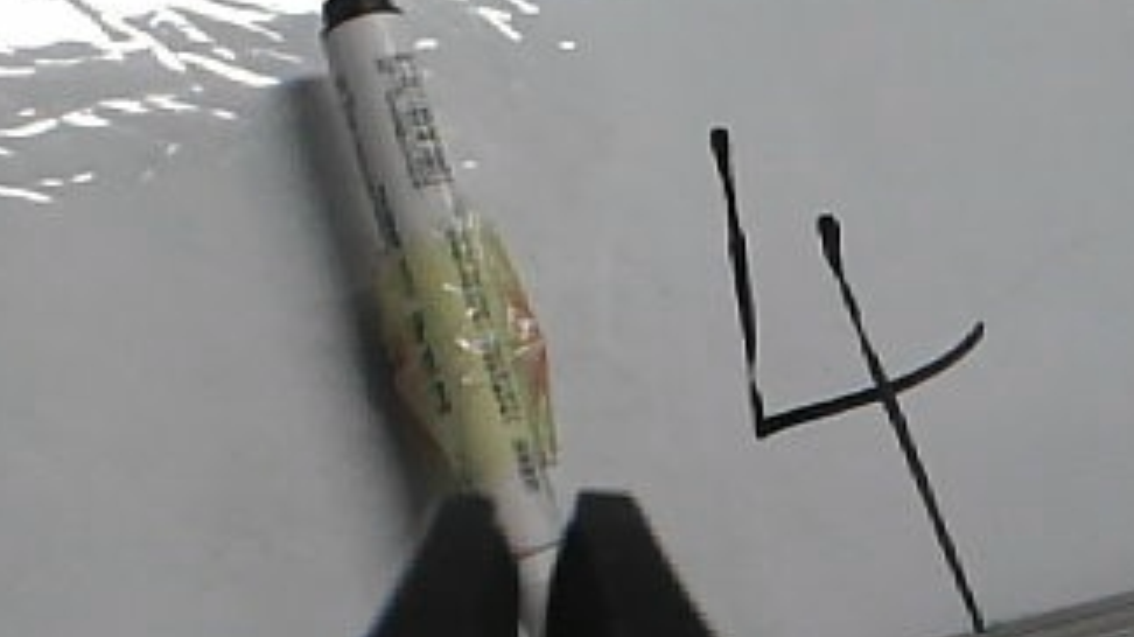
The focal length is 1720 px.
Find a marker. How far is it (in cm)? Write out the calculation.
Location: (463, 341)
Opposite edges: (386, 335), (519, 291)
Size in pixels = sqrt((519 - 386)**2 + (335 - 291)**2) = 140 px
Actual size ~ 2.5 cm
Depth = focal length * actual size / size in pixels = 1720 * 2.5 / 140 = 30.7 cm
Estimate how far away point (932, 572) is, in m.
0.34
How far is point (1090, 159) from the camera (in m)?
0.39
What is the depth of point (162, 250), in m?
0.30
